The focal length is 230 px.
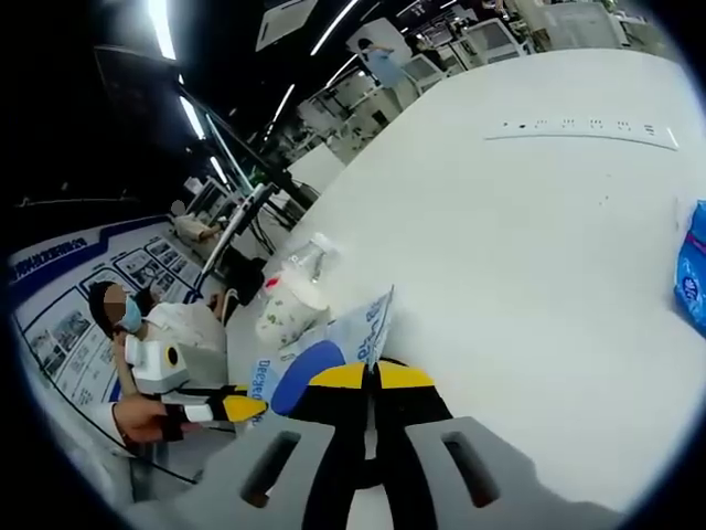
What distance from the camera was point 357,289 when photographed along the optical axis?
0.853ft

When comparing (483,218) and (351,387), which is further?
(483,218)

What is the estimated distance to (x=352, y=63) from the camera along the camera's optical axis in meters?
3.91

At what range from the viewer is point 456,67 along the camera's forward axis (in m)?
2.02

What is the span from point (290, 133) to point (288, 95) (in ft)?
3.02

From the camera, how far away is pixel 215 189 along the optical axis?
3796 mm

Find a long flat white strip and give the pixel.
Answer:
[585,129]

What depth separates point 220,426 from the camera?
9.36 inches

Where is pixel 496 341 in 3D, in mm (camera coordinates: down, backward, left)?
(55, -127, -85)

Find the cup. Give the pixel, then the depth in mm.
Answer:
[285, 309], 239 mm

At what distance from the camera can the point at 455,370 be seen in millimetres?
134

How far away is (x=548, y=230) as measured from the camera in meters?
0.14

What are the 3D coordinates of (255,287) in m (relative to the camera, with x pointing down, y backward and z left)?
(0.072, -0.507, 0.263)

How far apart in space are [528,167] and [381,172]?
0.989 ft

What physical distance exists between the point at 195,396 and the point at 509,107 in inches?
24.14

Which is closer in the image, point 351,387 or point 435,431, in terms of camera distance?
point 435,431

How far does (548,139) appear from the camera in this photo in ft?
0.61

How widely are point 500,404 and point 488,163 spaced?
254 millimetres

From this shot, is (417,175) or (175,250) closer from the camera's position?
(417,175)

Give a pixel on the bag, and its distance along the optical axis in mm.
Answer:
(353,332), 179 mm
